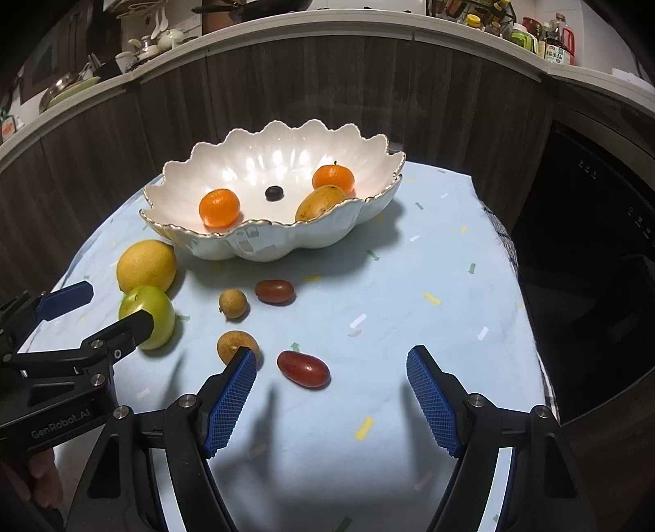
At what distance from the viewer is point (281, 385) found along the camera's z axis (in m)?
0.148

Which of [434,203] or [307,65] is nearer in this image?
[434,203]

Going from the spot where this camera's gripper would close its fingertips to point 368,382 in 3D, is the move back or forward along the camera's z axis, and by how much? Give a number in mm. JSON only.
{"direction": "forward", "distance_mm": 19}

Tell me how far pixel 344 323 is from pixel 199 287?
0.129m

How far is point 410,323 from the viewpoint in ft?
0.574

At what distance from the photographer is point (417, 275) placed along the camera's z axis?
20.6 cm

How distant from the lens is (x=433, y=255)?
22.2 centimetres

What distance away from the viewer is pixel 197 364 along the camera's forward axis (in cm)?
15.4

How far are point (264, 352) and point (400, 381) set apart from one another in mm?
91

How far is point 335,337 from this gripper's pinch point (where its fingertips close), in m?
0.042

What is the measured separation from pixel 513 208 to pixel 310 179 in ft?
2.161

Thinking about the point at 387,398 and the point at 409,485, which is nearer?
the point at 409,485

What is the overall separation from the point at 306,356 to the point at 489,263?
18.8cm

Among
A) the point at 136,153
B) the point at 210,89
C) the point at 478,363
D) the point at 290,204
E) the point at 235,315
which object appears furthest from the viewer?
the point at 136,153

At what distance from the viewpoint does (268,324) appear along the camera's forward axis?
179mm

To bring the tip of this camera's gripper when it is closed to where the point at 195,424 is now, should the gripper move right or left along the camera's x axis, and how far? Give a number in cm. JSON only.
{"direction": "left", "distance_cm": 4.6}

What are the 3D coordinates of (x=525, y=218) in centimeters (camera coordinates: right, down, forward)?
(56.8, -18.7, 56.8)

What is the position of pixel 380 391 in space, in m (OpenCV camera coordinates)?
(0.030, 0.067, 0.144)

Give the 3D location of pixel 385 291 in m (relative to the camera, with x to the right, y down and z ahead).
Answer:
(0.042, 0.007, 0.196)

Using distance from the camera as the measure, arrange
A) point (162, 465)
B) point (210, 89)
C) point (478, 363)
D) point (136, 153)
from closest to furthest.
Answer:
point (162, 465) → point (478, 363) → point (210, 89) → point (136, 153)

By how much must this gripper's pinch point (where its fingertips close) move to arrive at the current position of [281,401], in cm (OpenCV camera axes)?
(-3.2, 3.6, 1.1)

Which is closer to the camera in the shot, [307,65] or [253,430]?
[253,430]

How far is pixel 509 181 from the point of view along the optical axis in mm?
563

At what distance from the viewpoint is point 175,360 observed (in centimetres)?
15.4

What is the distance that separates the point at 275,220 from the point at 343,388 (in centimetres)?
18.1

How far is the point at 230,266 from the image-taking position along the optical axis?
21.8 centimetres

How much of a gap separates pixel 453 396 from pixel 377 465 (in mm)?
73
